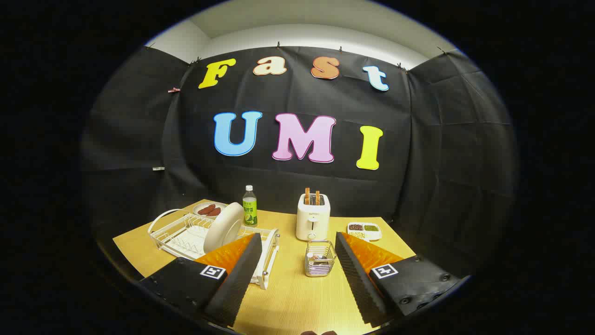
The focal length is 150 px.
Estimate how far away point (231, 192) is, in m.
0.895
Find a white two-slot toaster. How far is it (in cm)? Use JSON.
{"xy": [313, 217], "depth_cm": 51.3}
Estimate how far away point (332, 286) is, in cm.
29.5
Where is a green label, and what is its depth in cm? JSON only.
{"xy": [250, 206], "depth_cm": 60.0}
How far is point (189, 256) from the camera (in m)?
0.323
